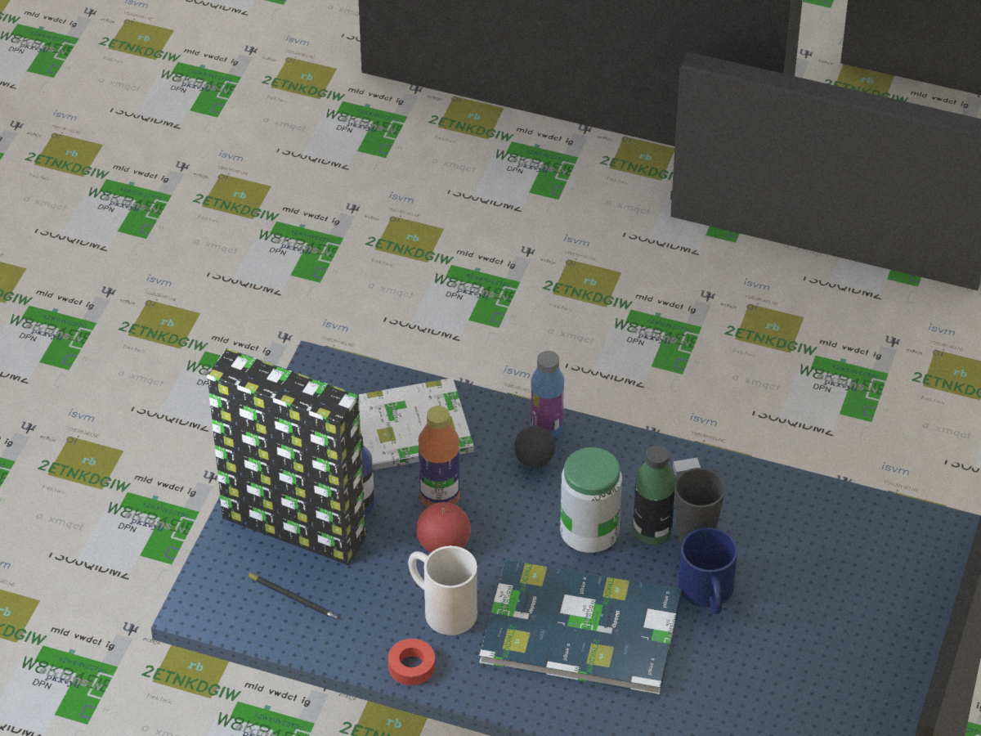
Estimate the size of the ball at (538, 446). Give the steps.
Real span ≈ 5.6 cm
Endpoints: (514, 446), (555, 446)
Apparent span = 555 - 514 = 41 px
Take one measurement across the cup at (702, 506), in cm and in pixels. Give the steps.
Real span ≈ 5.9 cm
Endpoints: (676, 508), (721, 505)
Apparent span = √((721 - 676)² + (508 - 505)²) = 45 px
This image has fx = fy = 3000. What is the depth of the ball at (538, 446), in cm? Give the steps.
Distance from the camera = focal length × real span / apparent span = 3000 × 5.6 / 41 = 409.8 cm
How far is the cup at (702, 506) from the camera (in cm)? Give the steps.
Distance from the camera = focal length × real span / apparent span = 3000 × 5.9 / 45 = 393.3 cm
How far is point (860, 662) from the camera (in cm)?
388.3
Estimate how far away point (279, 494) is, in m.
3.943
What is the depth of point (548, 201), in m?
5.359
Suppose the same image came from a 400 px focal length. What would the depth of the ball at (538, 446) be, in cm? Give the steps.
Distance from the camera = focal length × real span / apparent span = 400 × 5.6 / 41 = 54.6 cm
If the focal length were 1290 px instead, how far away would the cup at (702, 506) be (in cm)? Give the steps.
Distance from the camera = focal length × real span / apparent span = 1290 × 5.9 / 45 = 169.1 cm
